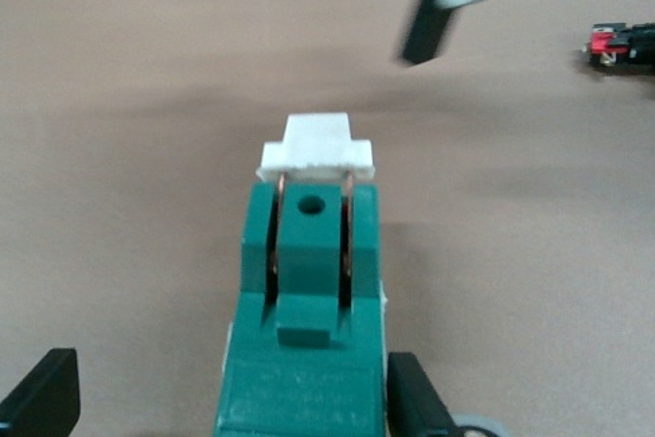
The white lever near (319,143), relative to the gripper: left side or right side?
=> right
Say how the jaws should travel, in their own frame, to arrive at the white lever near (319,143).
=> right by 3.0 cm, then up by 7.4 cm, then forward by 2.6 cm
